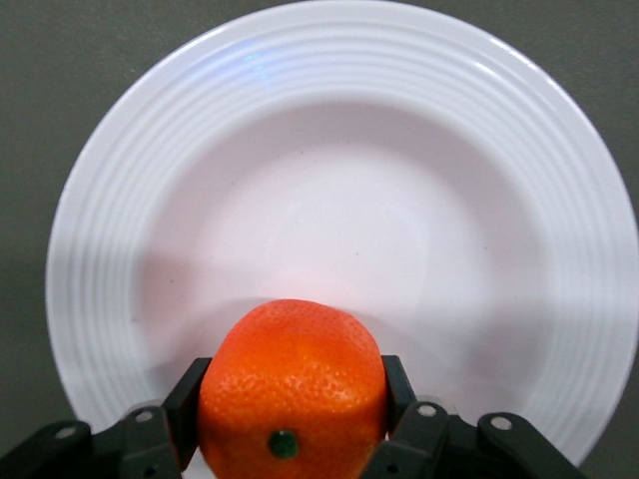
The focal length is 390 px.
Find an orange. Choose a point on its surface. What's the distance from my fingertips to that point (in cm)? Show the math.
Where the fingertips would meet: pixel (298, 389), depth ≈ 16.4 cm
Orange: pixel (293, 385), depth ≈ 11.0 cm
Forward = object depth − fingertip depth = 11.0 − 16.4 = -5.4 cm
Right of the fingertips ≈ 0.2 cm
Down from the fingertips ≈ -2.2 cm
Straight-line distance = √(forward² + right² + down²) = √((-5.4)² + 0.2² + (-2.2)²) = 5.8 cm
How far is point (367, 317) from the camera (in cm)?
17.0
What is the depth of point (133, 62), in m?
0.164
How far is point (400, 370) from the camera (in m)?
0.141
